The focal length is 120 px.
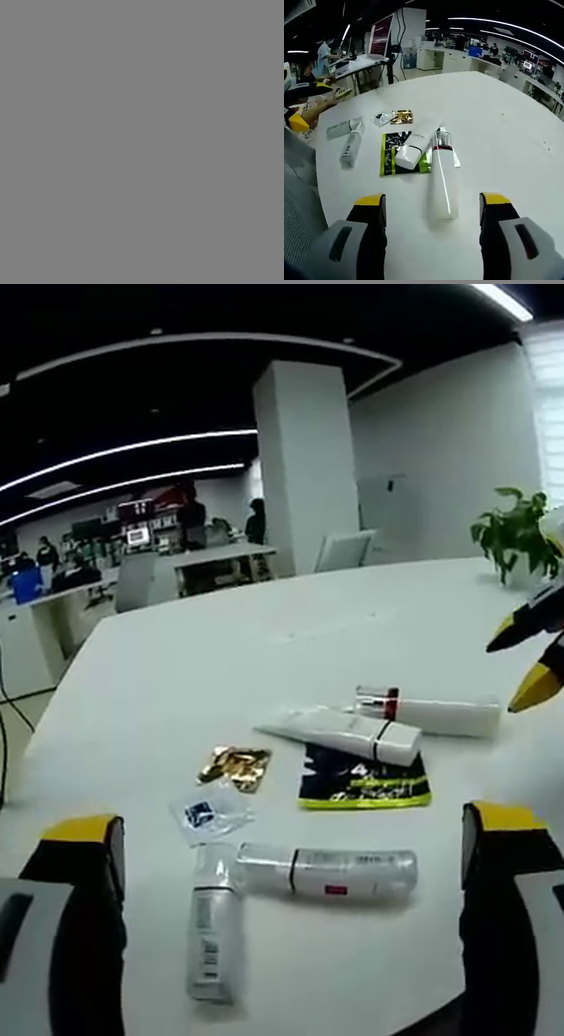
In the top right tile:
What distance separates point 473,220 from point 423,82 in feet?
1.996

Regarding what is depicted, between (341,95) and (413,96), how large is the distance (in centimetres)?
127.0

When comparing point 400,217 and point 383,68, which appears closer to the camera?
point 400,217

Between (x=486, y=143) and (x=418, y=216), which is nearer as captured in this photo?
(x=418, y=216)

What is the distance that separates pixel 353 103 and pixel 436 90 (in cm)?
36.3

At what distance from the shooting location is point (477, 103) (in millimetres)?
442

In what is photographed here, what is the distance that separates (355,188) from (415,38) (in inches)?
163.80

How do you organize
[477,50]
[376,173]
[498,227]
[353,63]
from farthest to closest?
[477,50] → [353,63] → [376,173] → [498,227]

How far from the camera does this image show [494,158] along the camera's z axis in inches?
9.93

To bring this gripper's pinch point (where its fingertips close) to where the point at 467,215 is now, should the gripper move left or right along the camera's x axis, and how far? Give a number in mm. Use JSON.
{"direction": "right", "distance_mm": 52}

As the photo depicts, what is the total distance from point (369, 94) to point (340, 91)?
114.6 centimetres

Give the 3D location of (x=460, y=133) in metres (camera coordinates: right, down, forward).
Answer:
(0.096, -0.016, 0.309)

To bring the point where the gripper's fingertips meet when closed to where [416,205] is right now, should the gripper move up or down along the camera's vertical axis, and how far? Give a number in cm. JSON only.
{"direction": "down", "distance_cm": 5.3}

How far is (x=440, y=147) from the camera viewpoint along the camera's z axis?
0.221 metres

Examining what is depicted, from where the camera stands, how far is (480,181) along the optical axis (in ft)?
0.699

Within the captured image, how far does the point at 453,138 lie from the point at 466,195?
14.7 centimetres

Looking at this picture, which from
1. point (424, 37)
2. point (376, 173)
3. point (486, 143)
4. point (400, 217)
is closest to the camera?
point (400, 217)

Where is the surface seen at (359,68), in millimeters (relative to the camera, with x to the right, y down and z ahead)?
(-295, -318, 431)

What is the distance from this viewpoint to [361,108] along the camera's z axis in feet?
1.330

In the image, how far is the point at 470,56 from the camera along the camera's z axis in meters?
2.007

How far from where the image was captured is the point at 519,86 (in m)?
1.477

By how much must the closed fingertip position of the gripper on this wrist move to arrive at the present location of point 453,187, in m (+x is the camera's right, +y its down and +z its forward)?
(0.022, 0.013, 0.042)

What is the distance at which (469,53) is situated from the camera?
208.8 centimetres

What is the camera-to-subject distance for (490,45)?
372.7cm

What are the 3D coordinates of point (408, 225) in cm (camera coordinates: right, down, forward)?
(-2.7, 13.4, 16.0)

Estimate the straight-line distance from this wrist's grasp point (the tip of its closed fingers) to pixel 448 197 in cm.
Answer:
3.9

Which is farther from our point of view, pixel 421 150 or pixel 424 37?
pixel 424 37
